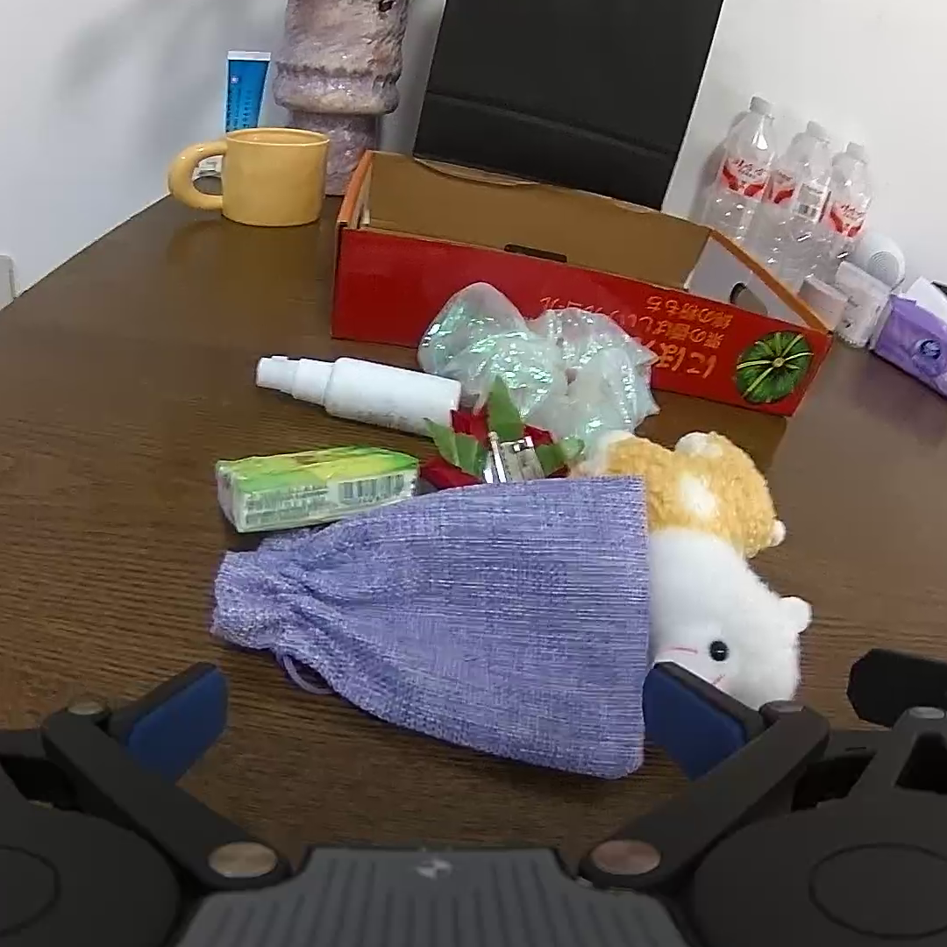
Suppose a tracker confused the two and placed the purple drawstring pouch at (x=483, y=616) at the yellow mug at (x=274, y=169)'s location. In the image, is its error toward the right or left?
left
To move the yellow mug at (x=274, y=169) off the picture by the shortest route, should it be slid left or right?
left
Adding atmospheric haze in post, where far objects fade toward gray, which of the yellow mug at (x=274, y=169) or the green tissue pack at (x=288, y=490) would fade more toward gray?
the yellow mug
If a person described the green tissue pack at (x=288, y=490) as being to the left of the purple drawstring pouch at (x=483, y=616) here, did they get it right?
yes
